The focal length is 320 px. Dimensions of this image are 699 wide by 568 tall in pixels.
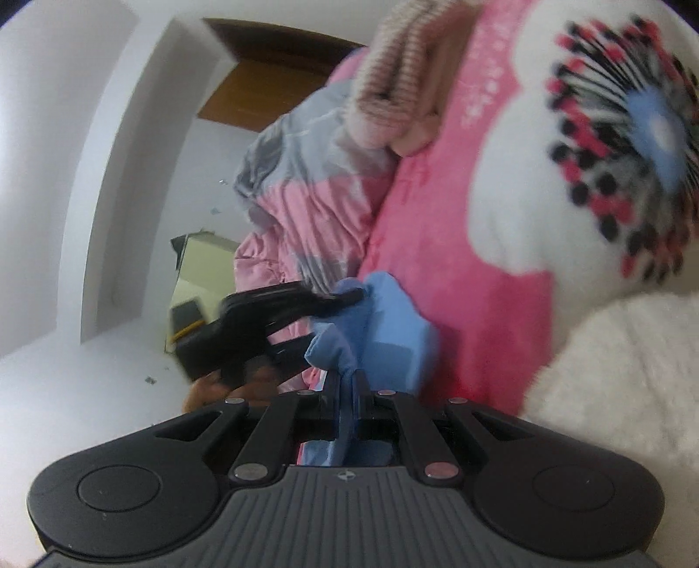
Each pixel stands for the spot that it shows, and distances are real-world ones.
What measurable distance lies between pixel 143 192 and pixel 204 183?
2.126 ft

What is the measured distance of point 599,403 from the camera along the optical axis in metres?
0.073

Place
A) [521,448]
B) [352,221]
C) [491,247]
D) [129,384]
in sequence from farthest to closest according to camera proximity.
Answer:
1. [129,384]
2. [352,221]
3. [491,247]
4. [521,448]

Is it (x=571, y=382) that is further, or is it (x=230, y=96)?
(x=230, y=96)

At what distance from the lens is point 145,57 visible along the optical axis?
5.213 ft

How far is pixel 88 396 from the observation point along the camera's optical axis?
5.429 ft

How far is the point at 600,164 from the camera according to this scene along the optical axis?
3.80 inches

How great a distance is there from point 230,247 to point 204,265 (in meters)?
0.267

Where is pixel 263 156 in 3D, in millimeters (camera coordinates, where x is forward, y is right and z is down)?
(869, -246, -420)

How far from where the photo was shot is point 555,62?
10.8 centimetres

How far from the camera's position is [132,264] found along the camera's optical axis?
2.727 meters

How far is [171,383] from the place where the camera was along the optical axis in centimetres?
224.5

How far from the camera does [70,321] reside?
2.059 m

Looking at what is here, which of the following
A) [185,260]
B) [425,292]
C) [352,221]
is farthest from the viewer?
[185,260]

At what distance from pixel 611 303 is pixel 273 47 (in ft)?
8.891

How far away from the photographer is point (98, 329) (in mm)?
2395

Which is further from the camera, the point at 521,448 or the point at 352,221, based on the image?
the point at 352,221

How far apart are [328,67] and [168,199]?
1.821 m

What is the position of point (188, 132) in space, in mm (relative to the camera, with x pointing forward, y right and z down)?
(2418, -1441, -1519)

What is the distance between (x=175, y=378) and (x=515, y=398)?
2716 millimetres

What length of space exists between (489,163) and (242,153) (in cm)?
282.7

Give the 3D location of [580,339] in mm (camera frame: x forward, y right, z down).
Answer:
(99, 87, 15)

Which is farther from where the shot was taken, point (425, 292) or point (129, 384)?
point (129, 384)
